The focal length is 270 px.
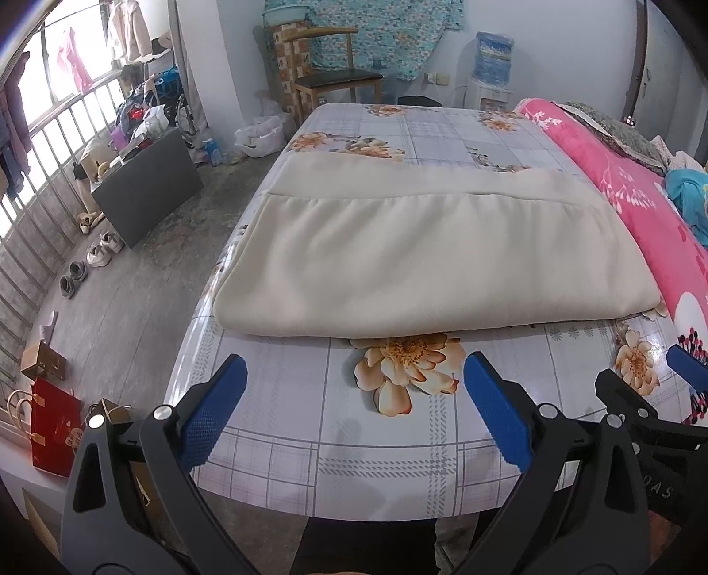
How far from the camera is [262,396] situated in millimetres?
192

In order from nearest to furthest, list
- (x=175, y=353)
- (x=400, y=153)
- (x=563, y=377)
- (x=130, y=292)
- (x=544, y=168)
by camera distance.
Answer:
1. (x=563, y=377)
2. (x=544, y=168)
3. (x=400, y=153)
4. (x=175, y=353)
5. (x=130, y=292)

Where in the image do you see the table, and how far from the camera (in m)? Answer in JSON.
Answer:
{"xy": [389, 442], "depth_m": 0.167}

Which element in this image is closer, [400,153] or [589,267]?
[589,267]

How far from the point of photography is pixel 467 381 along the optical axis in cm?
10.9

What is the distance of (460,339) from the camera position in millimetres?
211

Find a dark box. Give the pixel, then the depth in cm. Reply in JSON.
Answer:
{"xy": [146, 185], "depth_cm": 96.6}

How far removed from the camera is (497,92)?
128.8 cm

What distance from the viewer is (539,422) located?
6.2cm

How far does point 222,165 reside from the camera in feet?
4.64

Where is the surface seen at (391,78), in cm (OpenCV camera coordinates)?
(24.1, -138.2, 145.6)

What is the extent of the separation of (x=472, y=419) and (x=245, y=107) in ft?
5.95

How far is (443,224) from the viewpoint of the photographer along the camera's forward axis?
0.23m

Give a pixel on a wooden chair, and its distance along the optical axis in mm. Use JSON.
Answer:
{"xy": [336, 84], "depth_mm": 1061}

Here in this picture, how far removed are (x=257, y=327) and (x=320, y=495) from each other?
13.9cm

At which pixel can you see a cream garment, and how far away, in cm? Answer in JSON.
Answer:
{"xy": [424, 261], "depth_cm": 21.8}

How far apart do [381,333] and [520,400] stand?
13.2 centimetres

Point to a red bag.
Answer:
(55, 433)

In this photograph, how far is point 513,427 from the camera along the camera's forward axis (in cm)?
6.8

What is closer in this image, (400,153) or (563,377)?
(563,377)

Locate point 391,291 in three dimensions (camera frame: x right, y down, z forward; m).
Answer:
(0.028, 0.007, 0.211)

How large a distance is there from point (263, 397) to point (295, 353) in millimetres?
46

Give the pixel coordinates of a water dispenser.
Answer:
(494, 66)
